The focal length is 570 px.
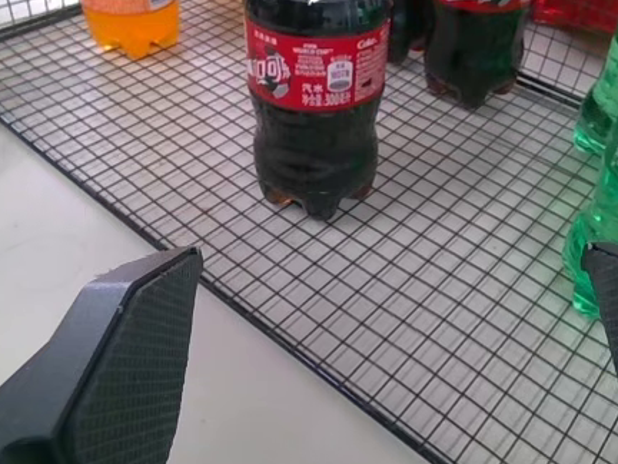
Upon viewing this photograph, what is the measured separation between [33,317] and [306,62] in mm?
159

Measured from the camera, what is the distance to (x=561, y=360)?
0.775ft

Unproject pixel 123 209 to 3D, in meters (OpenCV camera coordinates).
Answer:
(-0.094, -0.011, 0.295)

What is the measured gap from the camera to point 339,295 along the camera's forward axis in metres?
0.26

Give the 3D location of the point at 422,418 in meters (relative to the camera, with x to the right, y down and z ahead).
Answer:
(0.044, 0.072, 0.217)

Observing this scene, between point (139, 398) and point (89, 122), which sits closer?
point (139, 398)

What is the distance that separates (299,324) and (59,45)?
0.29m

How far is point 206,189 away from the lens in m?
0.31

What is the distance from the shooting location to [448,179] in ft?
1.05

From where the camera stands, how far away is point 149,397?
78 mm

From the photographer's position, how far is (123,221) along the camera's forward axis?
0.941 ft

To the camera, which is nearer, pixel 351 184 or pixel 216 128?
pixel 351 184

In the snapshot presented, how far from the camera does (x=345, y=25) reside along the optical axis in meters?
0.23

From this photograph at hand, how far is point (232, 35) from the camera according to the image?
0.43 meters

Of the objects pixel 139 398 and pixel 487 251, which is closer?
pixel 139 398

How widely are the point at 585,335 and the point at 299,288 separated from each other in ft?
0.43

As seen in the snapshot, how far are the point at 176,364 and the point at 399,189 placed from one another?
0.779 ft

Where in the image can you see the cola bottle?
[318,76]
